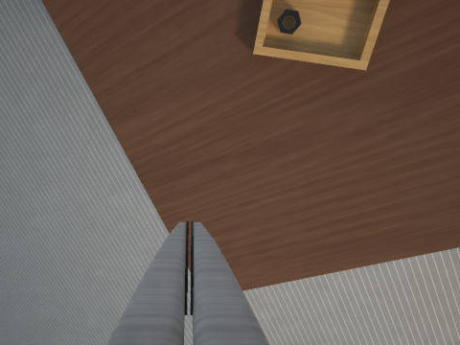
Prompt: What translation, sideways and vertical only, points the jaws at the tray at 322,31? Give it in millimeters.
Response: right: 123 and up: 93

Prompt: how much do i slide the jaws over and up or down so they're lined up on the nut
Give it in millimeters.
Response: right: 86 and up: 106

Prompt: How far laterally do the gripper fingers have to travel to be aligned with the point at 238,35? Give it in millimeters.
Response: right: 48

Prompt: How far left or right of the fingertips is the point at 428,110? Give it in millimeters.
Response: right: 225

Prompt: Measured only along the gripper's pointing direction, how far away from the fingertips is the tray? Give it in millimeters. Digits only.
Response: 203

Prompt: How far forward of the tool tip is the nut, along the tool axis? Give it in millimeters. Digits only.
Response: 203

